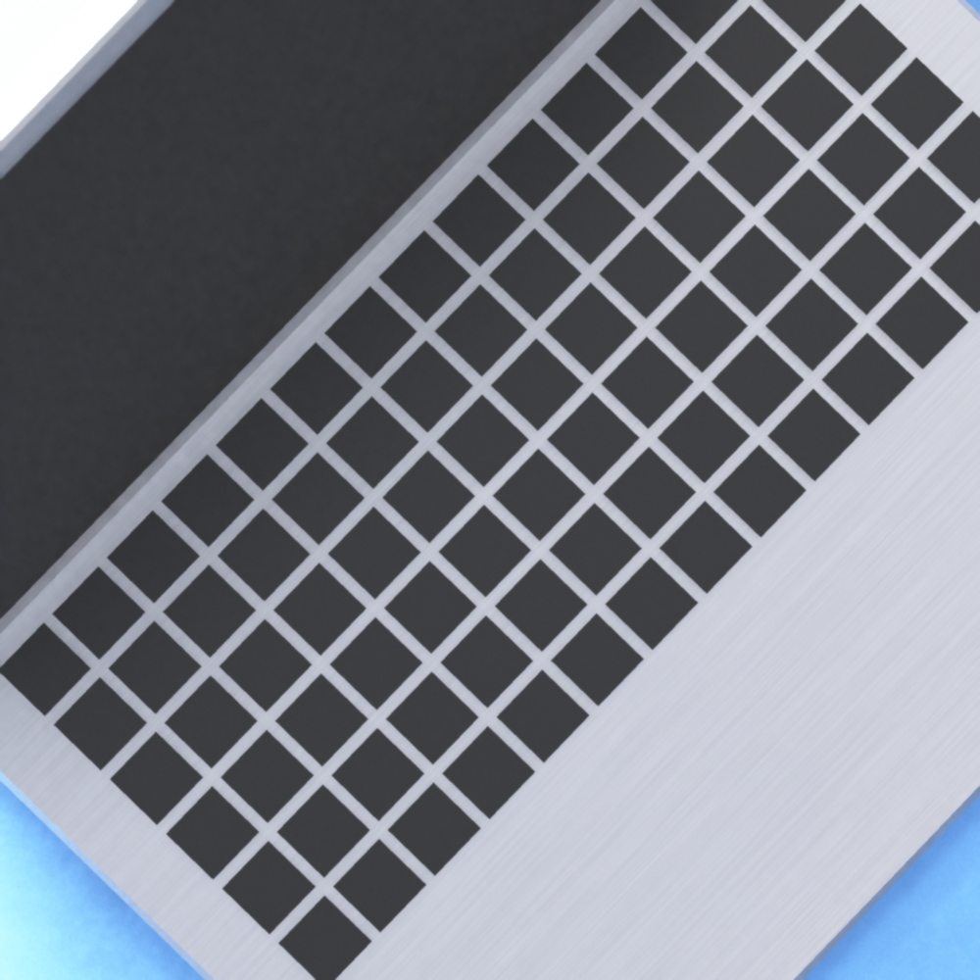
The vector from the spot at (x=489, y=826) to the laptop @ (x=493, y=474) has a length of 8.5 centimeters.
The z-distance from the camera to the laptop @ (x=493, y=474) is 66.2 centimeters.
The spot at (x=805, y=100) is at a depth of 66.4 centimeters.
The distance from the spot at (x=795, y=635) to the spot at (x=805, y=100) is 13.1 centimeters.
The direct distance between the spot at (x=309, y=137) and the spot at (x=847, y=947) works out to 24.3 centimeters.
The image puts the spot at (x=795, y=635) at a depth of 66.2 centimeters.
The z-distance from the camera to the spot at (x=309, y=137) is 58.4 centimeters.
